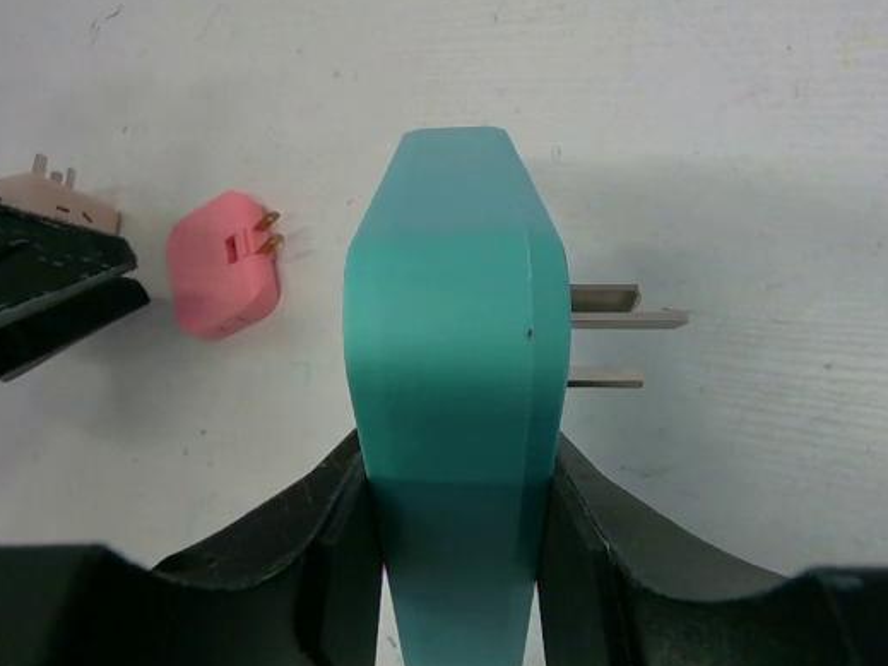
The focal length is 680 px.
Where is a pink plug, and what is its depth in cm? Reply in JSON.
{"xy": [223, 278], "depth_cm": 32.1}
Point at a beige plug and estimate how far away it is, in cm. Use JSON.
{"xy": [33, 192], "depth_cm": 34.4}
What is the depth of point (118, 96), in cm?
41.1
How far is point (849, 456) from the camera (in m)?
0.207
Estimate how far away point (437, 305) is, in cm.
8.8
